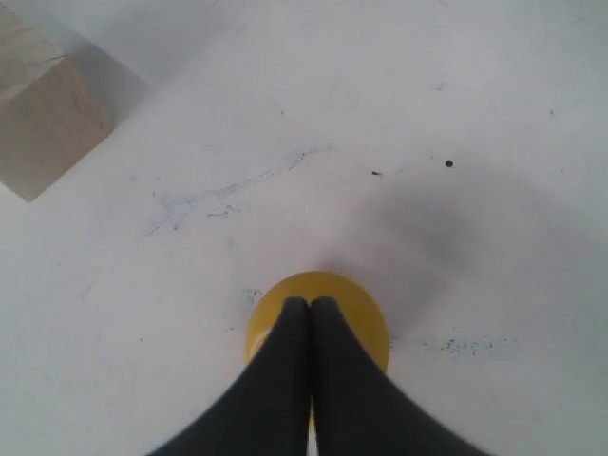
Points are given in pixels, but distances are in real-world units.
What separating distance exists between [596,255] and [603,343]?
0.045 m

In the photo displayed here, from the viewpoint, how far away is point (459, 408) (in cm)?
21.2

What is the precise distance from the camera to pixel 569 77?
295 mm

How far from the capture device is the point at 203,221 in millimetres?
249

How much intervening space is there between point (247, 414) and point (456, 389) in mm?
175

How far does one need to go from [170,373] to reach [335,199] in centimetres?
12.0

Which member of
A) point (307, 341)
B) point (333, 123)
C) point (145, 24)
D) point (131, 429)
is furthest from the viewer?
point (145, 24)

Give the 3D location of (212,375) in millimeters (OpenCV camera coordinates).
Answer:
(-42, 78, 217)

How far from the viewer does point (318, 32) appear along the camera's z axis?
12.16 inches

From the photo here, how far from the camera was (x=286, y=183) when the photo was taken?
26.0 centimetres

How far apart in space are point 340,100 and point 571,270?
0.513 ft

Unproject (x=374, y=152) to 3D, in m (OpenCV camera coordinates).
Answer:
(0.042, -0.031, 0.270)

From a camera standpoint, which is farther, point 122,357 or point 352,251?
point 352,251

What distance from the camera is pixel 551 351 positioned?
223mm

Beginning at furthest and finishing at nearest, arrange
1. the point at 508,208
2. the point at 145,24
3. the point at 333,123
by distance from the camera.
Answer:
1. the point at 145,24
2. the point at 333,123
3. the point at 508,208

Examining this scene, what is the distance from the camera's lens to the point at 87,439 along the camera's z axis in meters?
0.205

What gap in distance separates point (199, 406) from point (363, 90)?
7.77 inches

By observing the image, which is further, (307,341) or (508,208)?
(508,208)

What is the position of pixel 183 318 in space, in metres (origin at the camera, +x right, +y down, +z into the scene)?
(-0.058, 0.054, 0.227)

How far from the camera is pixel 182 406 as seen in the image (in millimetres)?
211

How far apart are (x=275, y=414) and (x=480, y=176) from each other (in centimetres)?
22.6

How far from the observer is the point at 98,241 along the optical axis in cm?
24.4
